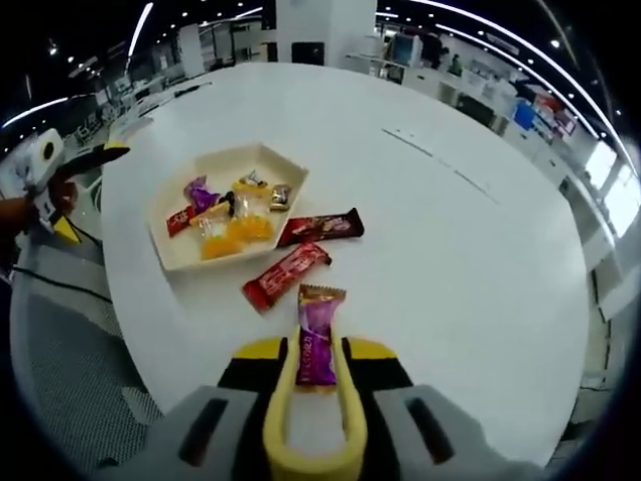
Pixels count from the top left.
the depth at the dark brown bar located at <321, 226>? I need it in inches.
Approximately 9.1 inches.
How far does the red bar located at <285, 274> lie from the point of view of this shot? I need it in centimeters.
Approximately 19.7 centimeters.
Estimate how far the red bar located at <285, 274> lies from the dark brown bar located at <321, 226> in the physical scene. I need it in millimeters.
Approximately 67 millimeters.
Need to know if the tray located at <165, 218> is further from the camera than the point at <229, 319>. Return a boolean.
True
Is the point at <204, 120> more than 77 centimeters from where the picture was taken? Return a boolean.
False
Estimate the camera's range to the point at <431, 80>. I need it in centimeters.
Approximately 143.7 centimeters.
